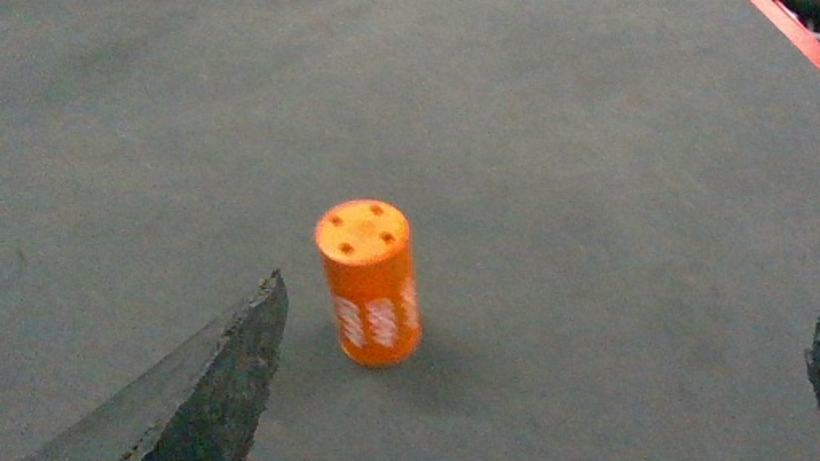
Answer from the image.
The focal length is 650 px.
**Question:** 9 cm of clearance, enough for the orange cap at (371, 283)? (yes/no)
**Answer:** Yes.

